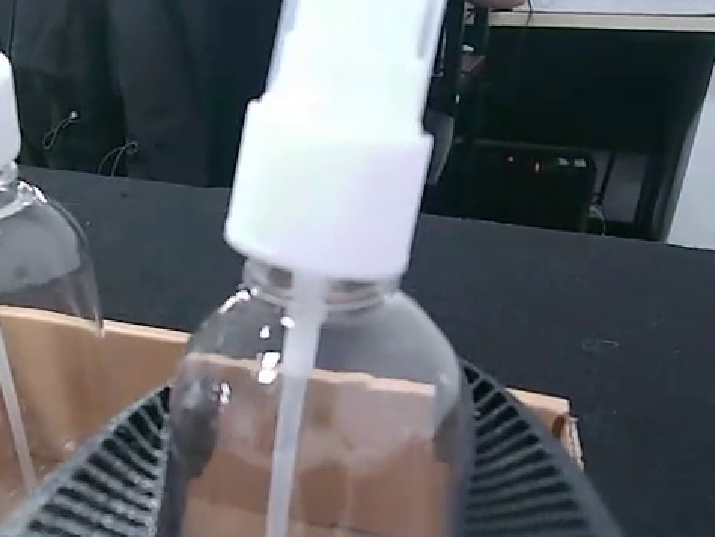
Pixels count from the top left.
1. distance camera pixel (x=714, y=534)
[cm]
18.1
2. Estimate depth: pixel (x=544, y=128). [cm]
173.0
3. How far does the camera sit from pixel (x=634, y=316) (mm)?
268
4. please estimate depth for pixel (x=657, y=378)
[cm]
23.6
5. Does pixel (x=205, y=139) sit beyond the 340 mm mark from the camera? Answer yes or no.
yes
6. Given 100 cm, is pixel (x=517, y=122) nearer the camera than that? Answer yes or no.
no
